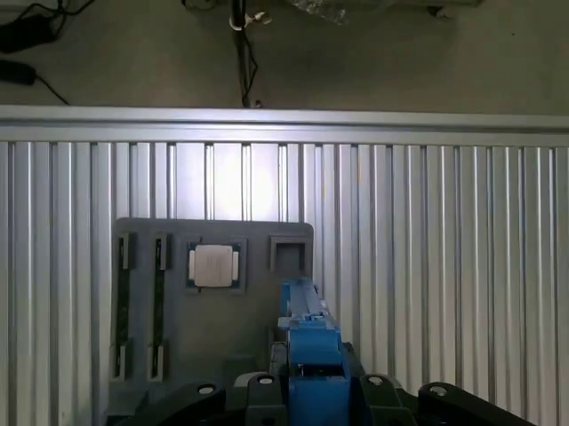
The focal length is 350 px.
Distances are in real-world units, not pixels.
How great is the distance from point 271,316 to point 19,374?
0.265 meters

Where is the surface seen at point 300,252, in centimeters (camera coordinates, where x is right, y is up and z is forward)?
(1.7, -3.8, 37.2)

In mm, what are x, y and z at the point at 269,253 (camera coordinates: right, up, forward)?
(-15, -38, 370)

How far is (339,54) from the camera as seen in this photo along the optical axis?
125.9 centimetres

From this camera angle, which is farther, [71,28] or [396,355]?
[71,28]

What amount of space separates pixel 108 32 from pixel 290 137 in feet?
3.724

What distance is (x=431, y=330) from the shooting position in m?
0.397

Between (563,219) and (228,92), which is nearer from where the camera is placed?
(563,219)

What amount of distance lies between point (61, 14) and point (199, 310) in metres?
1.290

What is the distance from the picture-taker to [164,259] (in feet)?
1.129

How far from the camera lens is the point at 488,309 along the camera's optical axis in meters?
0.407

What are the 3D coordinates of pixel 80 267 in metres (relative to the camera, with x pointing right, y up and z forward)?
(-0.212, -0.053, 0.363)

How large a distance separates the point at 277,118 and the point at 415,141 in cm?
15.9

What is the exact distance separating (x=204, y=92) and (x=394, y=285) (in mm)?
1039

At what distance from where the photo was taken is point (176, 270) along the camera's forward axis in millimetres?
360

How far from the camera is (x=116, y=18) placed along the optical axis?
3.874 ft

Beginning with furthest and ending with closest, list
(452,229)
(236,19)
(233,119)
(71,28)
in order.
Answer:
(71,28)
(236,19)
(452,229)
(233,119)

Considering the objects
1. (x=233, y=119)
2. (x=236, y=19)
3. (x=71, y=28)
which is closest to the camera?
(x=233, y=119)

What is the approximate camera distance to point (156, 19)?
1.194 meters

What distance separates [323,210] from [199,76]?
1.006m

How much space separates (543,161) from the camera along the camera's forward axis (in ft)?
1.363

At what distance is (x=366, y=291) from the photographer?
0.391 meters
